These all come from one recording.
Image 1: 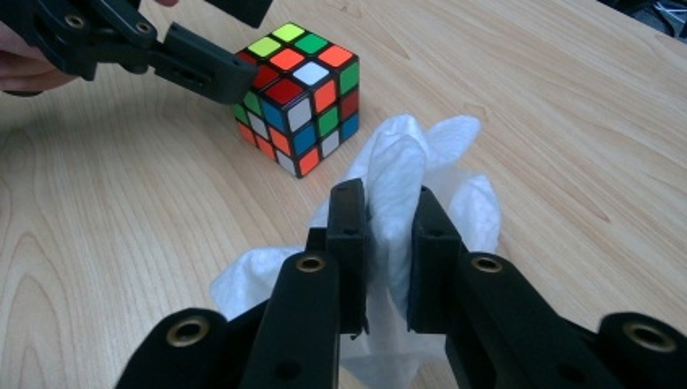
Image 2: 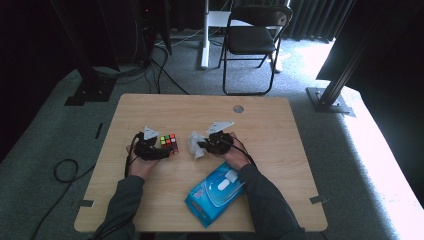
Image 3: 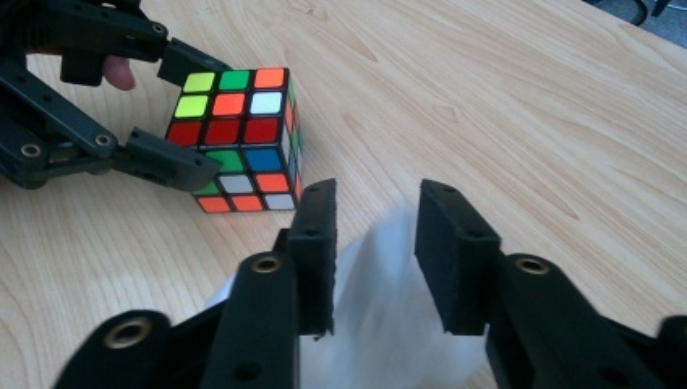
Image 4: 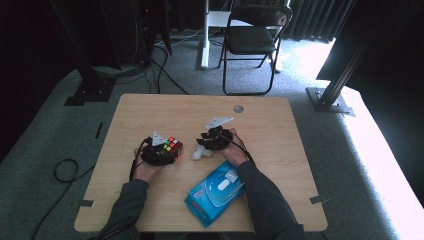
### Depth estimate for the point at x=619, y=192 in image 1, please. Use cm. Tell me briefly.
Around 20.1 centimetres.

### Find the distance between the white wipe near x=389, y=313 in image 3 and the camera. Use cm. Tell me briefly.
Roughly 16.8 centimetres.

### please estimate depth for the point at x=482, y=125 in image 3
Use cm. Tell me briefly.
23.3 centimetres from the camera.

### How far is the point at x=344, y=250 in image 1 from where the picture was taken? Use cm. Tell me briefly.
The point at x=344, y=250 in image 1 sits about 7.5 centimetres away.

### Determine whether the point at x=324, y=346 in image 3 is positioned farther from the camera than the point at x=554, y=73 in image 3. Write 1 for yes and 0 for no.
0

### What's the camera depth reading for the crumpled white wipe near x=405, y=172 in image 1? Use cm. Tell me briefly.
The crumpled white wipe near x=405, y=172 in image 1 sits about 9.2 centimetres away.

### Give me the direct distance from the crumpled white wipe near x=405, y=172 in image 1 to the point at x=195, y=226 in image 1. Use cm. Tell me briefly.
It comes to 14.6 centimetres.

